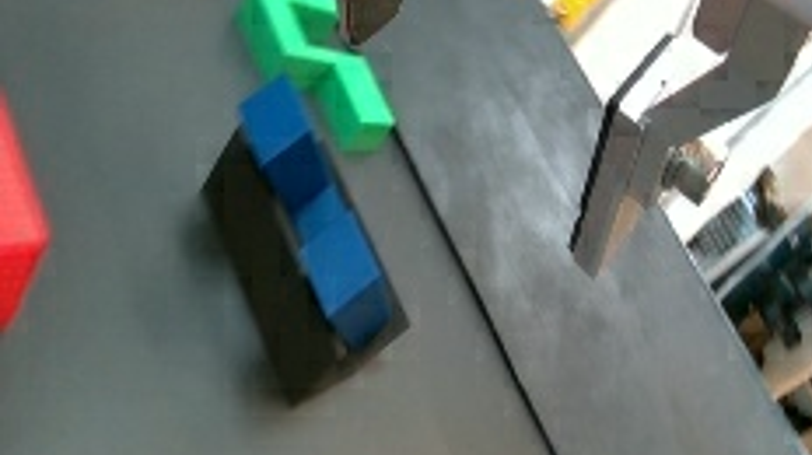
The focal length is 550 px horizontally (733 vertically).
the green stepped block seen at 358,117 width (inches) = 2
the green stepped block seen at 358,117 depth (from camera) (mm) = 459
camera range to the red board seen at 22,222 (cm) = 20
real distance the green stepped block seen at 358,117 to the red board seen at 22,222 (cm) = 28
